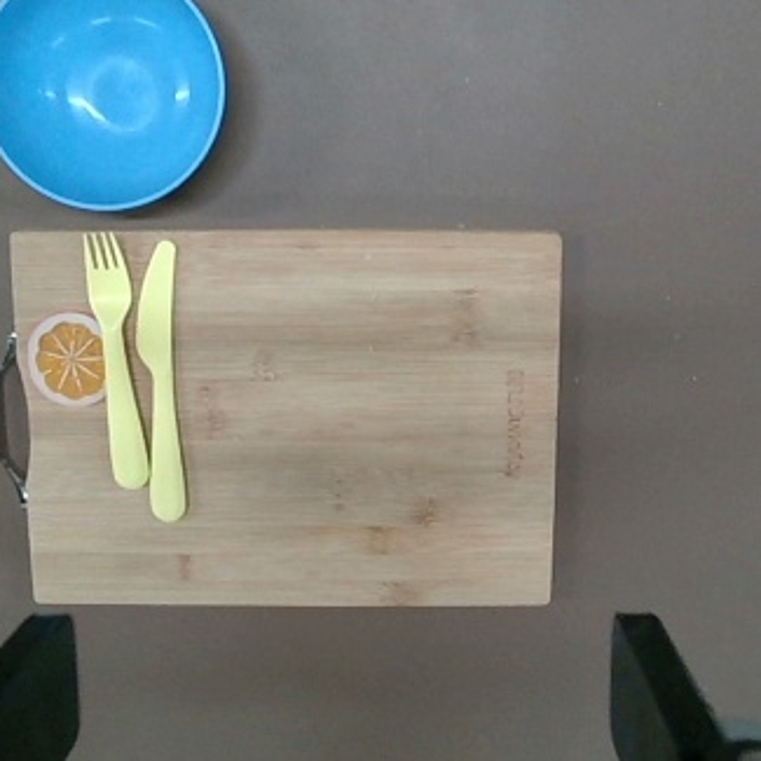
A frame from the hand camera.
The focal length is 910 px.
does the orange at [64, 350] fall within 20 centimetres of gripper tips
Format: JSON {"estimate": false}
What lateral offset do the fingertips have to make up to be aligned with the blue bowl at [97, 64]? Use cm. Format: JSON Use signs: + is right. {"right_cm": -16.5}
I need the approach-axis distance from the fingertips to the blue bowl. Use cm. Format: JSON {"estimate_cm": 36.7}
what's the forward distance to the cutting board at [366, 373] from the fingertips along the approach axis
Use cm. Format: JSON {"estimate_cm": 38.6}
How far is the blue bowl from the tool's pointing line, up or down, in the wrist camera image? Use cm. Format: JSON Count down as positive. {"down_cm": -16.0}
